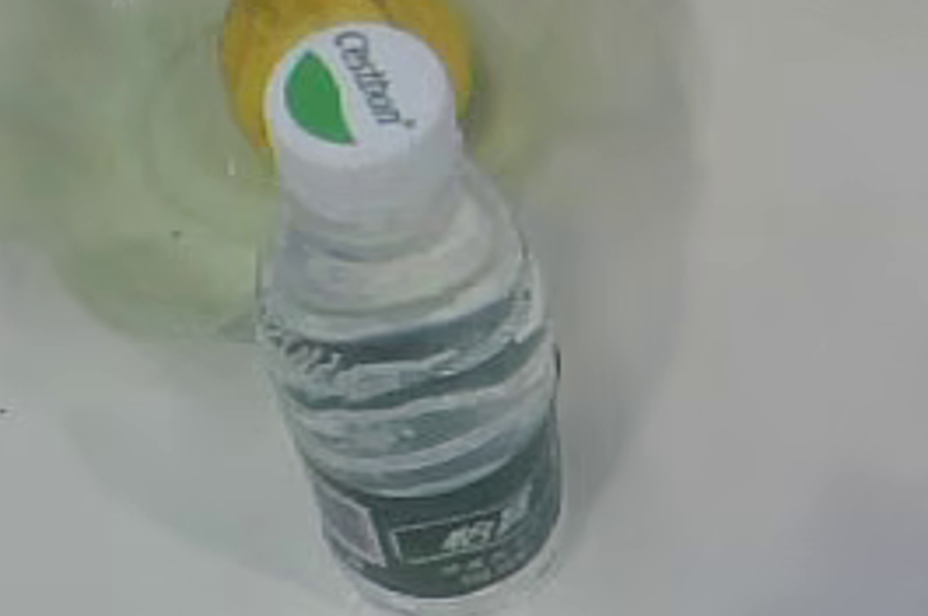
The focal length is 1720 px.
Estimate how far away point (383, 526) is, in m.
0.370
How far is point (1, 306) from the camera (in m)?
0.481
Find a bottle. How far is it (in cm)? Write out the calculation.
Pixel: (400, 295)
Opposite edges: (267, 368), (539, 274)
Apparent size = √((539 - 267)² + (368 - 274)²) = 288 px
Actual size ≈ 5.6 cm
Depth = focal length × actual size / apparent size = 1720 × 5.6 / 288 = 33.4 cm
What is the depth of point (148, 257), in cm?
48.4
